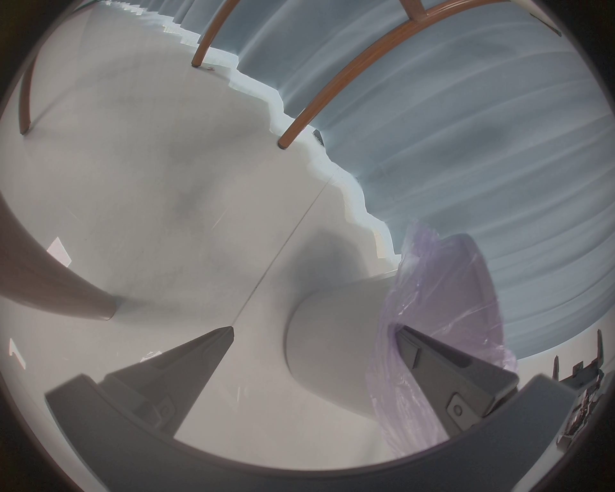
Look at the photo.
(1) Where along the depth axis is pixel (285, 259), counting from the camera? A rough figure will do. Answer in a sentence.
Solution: Along the camera's viewing axis, pixel (285, 259) is 27 cm out.
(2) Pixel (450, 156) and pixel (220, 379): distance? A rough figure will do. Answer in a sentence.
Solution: The vector from pixel (450, 156) to pixel (220, 379) has a length of 61 cm.
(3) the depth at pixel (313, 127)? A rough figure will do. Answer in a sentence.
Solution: The range from the camera to pixel (313, 127) is 42 cm.
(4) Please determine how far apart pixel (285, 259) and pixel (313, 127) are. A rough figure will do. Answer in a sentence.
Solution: Taking depth into account, pixel (285, 259) and pixel (313, 127) are 41 cm apart.
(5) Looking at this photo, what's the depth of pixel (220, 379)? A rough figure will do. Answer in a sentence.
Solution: The distance between the lens and pixel (220, 379) is 15 cm.
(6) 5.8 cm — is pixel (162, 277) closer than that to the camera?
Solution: No
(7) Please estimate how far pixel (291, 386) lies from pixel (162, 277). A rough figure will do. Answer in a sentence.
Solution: Measured in 3D, the distance from pixel (291, 386) to pixel (162, 277) is 23 cm.
